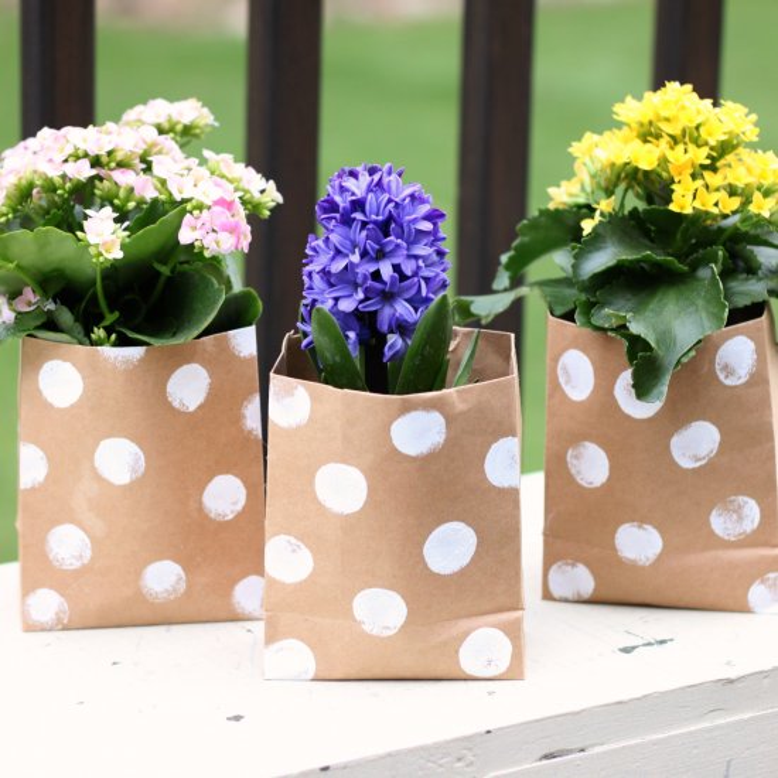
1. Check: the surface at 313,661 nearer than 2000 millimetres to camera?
yes
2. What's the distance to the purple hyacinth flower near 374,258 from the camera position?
1047 millimetres
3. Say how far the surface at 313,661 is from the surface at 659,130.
365 millimetres
